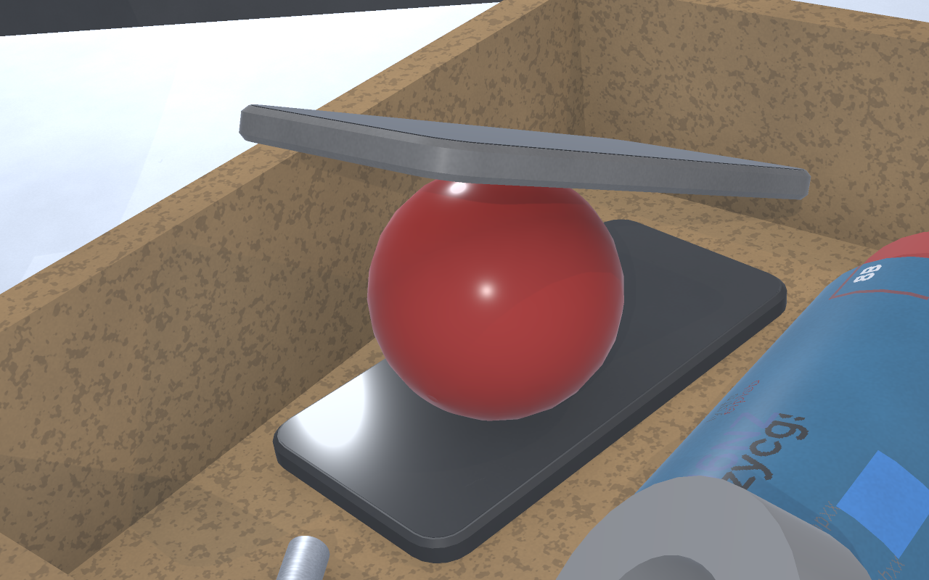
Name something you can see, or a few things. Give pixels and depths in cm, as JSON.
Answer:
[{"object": "ball", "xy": [495, 296], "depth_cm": 32.0}]

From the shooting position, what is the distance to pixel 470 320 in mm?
321

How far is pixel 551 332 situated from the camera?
1.061ft

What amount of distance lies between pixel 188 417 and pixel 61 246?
156mm

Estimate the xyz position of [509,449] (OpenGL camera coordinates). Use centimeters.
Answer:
(1.2, -4.2, -35.1)

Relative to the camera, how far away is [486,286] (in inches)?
12.59

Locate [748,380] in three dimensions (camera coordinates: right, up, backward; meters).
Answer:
(0.058, -0.018, -0.276)

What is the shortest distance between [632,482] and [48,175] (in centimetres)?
29.9

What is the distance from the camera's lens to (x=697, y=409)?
14.57 inches

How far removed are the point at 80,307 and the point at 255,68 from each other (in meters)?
0.306

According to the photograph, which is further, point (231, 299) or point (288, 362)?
point (288, 362)

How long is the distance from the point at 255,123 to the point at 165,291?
6.1 centimetres

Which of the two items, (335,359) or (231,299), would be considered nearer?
(231,299)

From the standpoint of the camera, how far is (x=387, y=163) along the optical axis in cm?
27.4

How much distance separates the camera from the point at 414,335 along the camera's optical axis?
1.078 feet

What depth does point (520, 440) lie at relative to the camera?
35.4cm

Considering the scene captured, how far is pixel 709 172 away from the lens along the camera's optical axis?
33.0 centimetres

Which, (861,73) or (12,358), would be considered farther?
(861,73)
